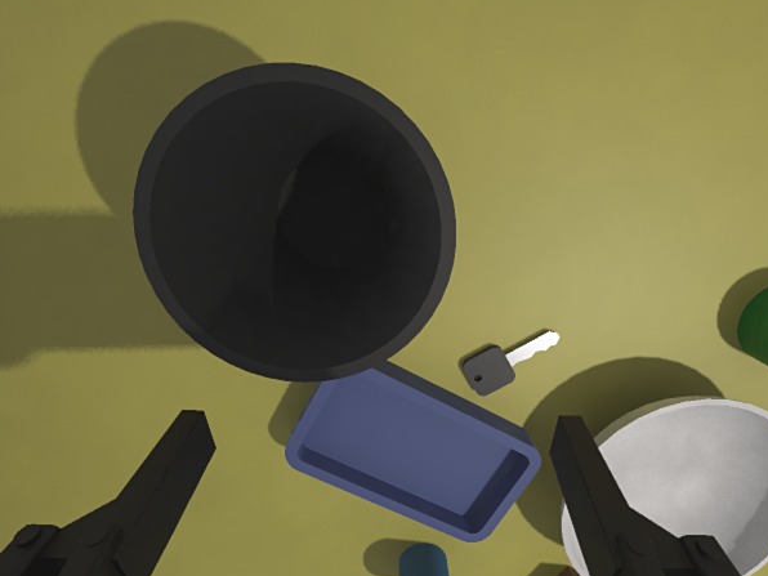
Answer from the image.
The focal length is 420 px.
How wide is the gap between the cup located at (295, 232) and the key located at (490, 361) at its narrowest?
approximately 66 millimeters

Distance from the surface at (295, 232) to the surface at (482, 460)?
approximately 152 millimeters

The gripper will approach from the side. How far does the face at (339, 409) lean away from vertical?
approximately 90°

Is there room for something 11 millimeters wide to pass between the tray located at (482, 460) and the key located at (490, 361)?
no

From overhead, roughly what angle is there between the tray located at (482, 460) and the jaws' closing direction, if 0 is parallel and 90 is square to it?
approximately 29°

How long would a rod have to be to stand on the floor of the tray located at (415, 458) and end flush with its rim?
approximately 11 millimeters

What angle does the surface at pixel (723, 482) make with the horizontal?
approximately 26°

